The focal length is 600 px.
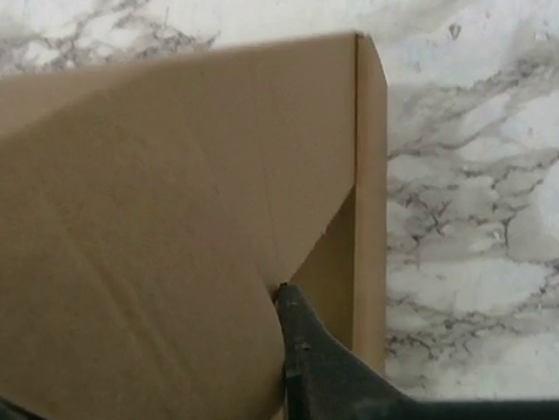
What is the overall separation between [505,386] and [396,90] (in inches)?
5.99

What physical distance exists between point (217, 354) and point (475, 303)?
0.212 metres

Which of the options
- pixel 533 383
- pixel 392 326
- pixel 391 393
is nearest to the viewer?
pixel 391 393

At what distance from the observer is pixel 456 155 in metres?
0.294

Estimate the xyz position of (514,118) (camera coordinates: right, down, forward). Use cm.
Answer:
(11.2, -4.4, 28.8)

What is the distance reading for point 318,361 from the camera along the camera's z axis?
0.092m

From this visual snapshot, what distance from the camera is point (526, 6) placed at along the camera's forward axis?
29.4 cm

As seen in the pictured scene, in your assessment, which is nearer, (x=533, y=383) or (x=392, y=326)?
(x=533, y=383)

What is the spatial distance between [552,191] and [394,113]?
8.4 cm

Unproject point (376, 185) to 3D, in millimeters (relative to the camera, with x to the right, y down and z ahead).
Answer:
(43, -11, 270)

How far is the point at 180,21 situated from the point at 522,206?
0.219 metres

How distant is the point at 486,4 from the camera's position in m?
0.301

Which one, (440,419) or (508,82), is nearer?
(440,419)

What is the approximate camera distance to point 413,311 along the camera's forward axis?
28.8 cm

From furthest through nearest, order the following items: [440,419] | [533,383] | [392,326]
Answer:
[392,326]
[533,383]
[440,419]

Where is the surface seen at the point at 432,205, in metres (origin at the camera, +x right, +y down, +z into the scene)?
(0.075, -0.002, 0.293)

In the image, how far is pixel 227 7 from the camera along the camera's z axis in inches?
13.71

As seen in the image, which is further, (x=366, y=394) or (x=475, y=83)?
(x=475, y=83)

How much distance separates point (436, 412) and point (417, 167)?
0.274 metres

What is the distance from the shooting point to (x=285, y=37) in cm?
33.3

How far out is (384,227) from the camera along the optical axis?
287mm

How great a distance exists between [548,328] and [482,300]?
3.1 centimetres

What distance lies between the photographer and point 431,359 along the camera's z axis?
0.282m
